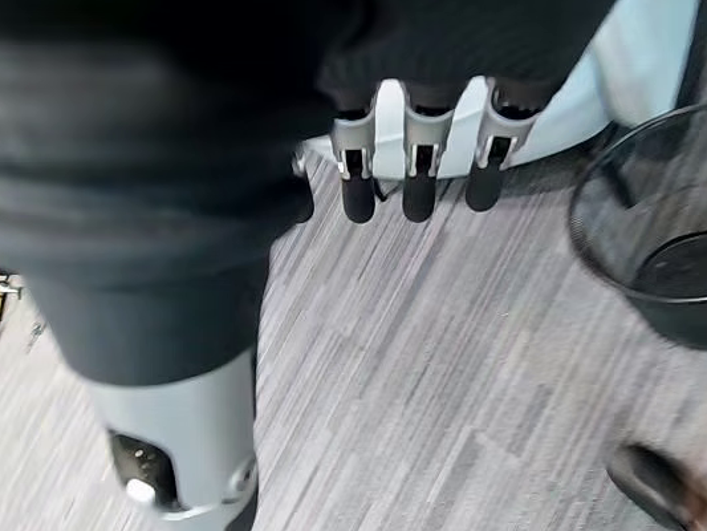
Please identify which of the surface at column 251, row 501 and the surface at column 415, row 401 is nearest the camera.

The nearer one is the surface at column 251, row 501.

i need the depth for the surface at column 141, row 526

That's 106.0 centimeters.

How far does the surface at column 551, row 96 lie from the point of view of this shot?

The depth is 11.0 centimeters.

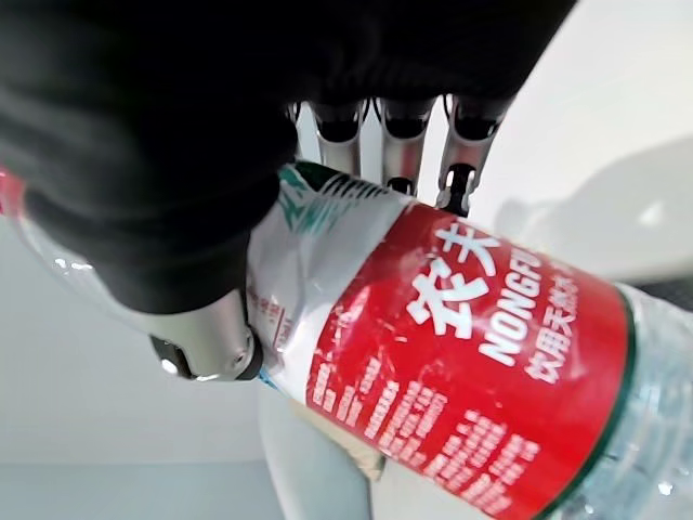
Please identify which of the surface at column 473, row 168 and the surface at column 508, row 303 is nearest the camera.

The nearer one is the surface at column 508, row 303.

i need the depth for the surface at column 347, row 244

That's 9.0 centimeters.

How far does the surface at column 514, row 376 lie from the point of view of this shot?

The depth is 7.8 centimeters.

